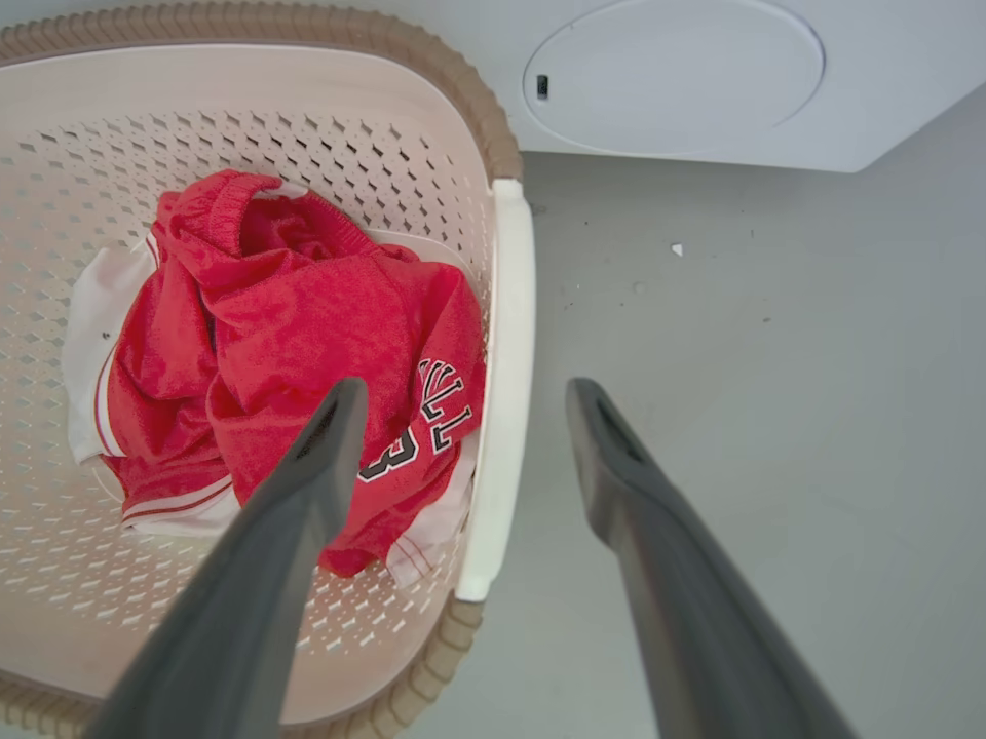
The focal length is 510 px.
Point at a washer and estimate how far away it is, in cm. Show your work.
Position in the image: (675, 71)
Edge pixels: (525, 80), (820, 80)
Size in the image = 820 − 525 = 295 px
Physical size ≈ 12.2 cm
Depth = focal length × physical size ÷ size in the image = 510 × 12.2 ÷ 295 = 21.1 cm
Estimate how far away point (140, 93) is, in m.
0.24
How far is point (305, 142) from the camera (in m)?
0.26
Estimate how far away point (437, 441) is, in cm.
24.0
